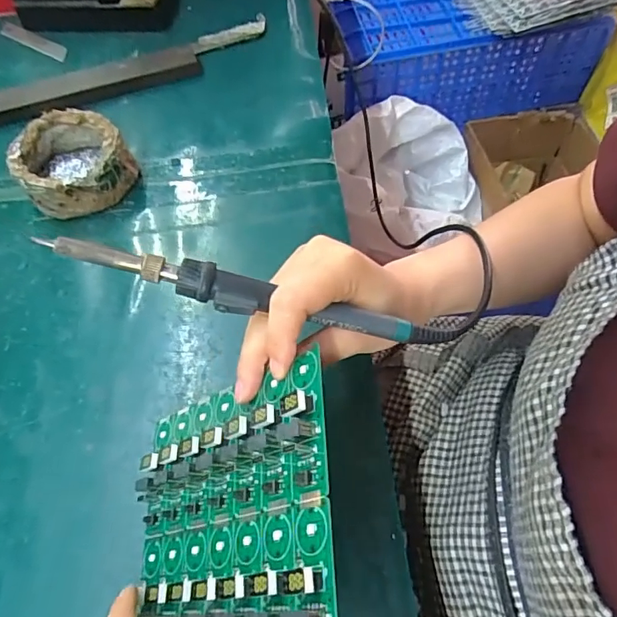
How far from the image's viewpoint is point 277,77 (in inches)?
19.29

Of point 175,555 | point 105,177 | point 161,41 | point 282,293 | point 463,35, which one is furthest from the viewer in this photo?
point 463,35

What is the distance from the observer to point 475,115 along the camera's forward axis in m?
1.143

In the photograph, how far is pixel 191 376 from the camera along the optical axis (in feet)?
1.110

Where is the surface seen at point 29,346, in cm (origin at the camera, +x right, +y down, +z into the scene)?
(-19.5, 2.6, 35.6)

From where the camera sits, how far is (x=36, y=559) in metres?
0.290

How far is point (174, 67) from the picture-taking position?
471mm

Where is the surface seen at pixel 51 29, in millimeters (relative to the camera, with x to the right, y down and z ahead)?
(-263, -289, 520)

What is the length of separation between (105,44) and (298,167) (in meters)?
0.264

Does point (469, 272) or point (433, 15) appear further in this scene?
point (433, 15)

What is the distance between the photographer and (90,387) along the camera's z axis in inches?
13.28

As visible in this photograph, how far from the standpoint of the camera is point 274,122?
0.447 metres

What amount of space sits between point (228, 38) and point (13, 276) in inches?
12.24

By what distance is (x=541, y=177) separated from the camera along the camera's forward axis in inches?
46.27

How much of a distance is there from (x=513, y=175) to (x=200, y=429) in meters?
1.112

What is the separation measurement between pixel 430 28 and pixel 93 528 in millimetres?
1076

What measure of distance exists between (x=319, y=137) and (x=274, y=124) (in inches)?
1.76

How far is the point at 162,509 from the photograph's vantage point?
0.281 m

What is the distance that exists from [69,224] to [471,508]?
1.200 feet

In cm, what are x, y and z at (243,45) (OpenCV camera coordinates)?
(-6.4, -26.7, 50.1)

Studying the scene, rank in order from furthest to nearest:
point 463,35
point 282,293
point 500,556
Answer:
point 463,35, point 500,556, point 282,293

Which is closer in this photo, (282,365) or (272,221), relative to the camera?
(282,365)
